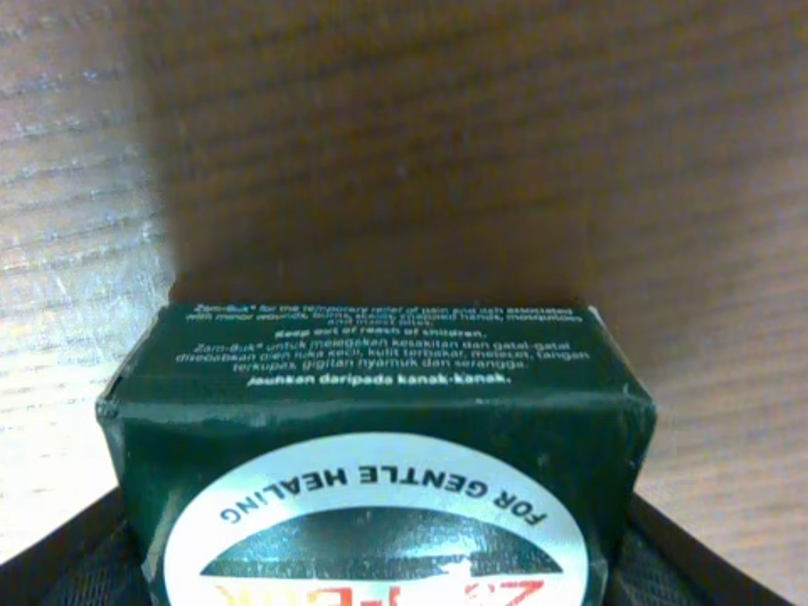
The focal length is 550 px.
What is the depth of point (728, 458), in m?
0.095
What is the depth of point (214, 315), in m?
0.076
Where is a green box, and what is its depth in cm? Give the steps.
Pixel: (377, 455)
Endpoints: (111, 455), (643, 455)
Span in pixels = 643 - 111 = 532 px
Real span ≈ 5.9 cm
Distance from the camera = focal length × real span / span in pixels = 550 × 5.9 / 532 = 6.1 cm
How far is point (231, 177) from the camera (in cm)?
7.3
